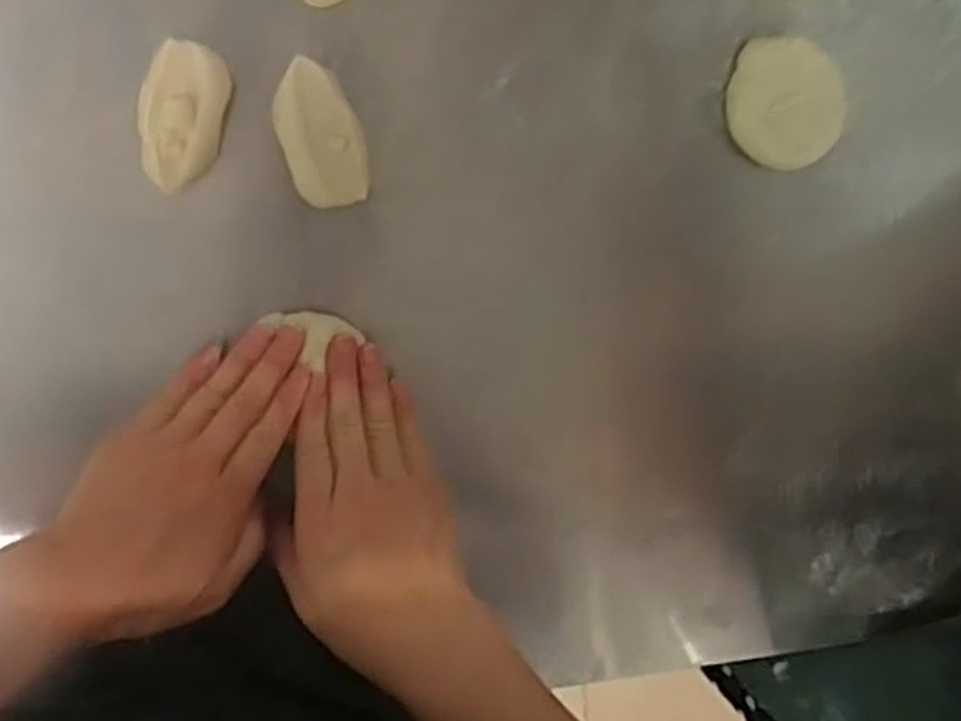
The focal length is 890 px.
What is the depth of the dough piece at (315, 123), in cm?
45.5
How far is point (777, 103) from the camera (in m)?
0.479
